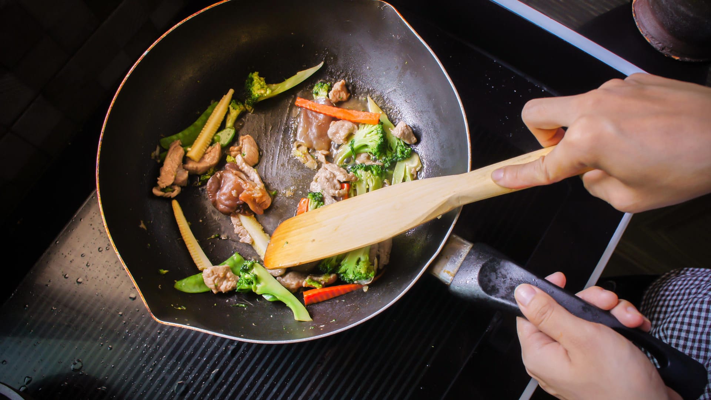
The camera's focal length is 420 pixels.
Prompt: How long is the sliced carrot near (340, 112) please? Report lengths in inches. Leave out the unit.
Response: 2.7

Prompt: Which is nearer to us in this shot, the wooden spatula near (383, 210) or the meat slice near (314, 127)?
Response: wooden spatula

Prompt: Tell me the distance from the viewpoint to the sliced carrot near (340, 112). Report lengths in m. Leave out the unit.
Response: 0.333

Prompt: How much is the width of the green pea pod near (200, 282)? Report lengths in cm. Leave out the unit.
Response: 1.4

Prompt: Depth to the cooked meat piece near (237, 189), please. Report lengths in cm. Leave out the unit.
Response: 30.9

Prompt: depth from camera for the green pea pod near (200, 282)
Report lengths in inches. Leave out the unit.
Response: 11.7

